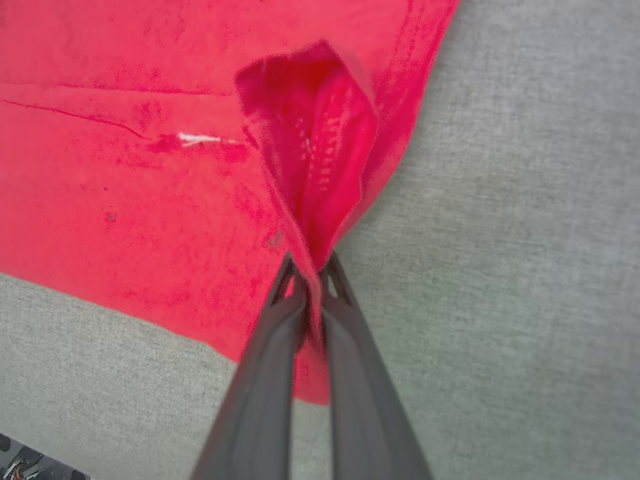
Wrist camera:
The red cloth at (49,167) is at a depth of 139 mm.
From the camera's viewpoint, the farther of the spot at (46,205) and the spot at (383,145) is the spot at (46,205).
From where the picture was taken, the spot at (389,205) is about 121 mm away.
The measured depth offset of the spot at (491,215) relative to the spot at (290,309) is 38 mm.
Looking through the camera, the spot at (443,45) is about 119 mm away.
